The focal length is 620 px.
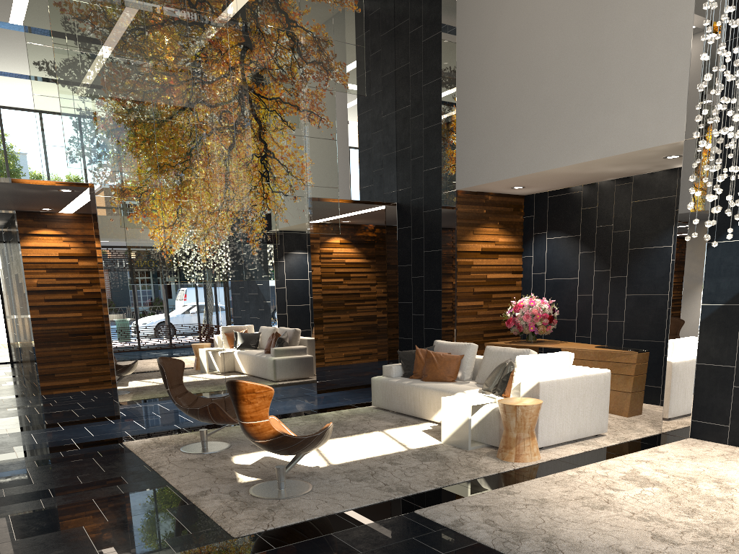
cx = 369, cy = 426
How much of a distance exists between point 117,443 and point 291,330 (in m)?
3.21

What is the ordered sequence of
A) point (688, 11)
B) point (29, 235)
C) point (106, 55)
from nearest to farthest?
1. point (688, 11)
2. point (106, 55)
3. point (29, 235)

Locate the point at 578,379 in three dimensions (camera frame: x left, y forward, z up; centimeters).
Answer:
(-199, 591, 45)

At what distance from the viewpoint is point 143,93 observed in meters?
6.53

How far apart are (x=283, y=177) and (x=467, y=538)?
17.9 feet

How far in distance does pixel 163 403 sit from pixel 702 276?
632 centimetres

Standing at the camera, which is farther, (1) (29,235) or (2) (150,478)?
(1) (29,235)

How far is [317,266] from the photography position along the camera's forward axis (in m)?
12.2

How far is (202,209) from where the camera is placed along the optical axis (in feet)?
23.2

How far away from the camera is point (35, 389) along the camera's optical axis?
1060cm

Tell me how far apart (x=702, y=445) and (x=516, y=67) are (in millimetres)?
4824

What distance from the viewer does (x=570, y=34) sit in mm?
6633

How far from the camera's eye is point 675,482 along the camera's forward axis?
15.7 ft

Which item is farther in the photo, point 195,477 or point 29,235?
point 29,235

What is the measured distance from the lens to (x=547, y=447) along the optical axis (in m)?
5.91

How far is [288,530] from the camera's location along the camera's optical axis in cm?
406

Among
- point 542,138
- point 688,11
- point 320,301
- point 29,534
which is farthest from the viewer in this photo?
point 320,301

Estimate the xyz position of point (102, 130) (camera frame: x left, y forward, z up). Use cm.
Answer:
(274, 637, 303)

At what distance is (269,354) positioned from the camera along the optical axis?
346 inches

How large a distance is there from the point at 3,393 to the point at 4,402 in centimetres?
102

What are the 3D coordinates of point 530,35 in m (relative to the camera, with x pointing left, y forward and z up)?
(-1.83, 7.06, 4.43)

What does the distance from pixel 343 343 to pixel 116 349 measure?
5814mm

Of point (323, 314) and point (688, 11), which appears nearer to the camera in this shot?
point (688, 11)
